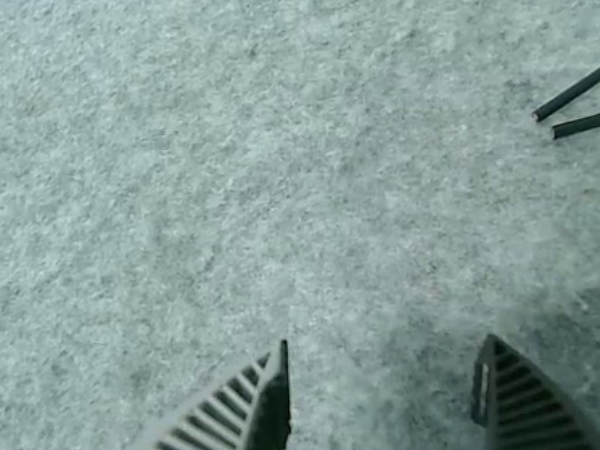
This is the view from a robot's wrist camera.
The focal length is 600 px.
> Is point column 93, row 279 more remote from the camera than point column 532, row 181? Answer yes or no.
yes
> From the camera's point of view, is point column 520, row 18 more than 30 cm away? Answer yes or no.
no
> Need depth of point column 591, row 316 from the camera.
roughly 16.2 cm
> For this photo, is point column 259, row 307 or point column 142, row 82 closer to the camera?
point column 259, row 307
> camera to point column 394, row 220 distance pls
roughly 19.8 cm
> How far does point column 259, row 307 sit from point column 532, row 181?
roughly 9.7 cm
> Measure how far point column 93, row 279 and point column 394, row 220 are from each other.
roughly 11.4 cm
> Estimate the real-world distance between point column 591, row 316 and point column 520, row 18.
roughly 11.7 cm
